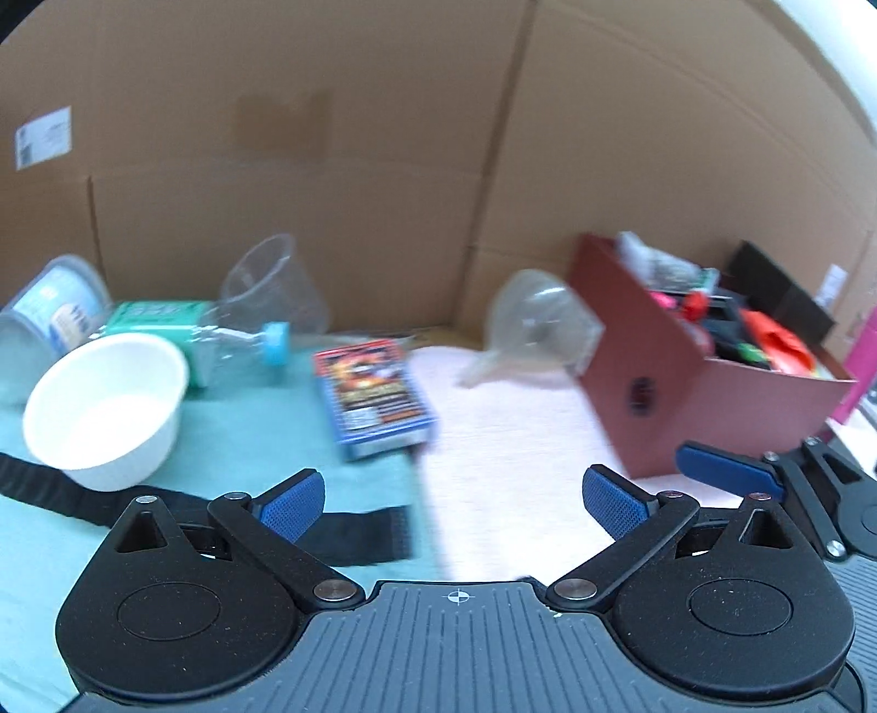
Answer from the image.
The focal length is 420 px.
open gripper how much for the card pack near 376,398? Tell me briefly.
Looks like 55 mm.
Ranking the card pack near 376,398 and the black strap near 351,535 by distance from the camera, which comes out farther? Tell me briefly.
The card pack sits farther back.
Please tell me the depth of the brown box near 685,395 as seen from the camera. Tell me briefly.
I'd say 212 mm.
Can you measure the brown box near 685,395 to the card pack near 376,398? Tell me briefly.
182 mm
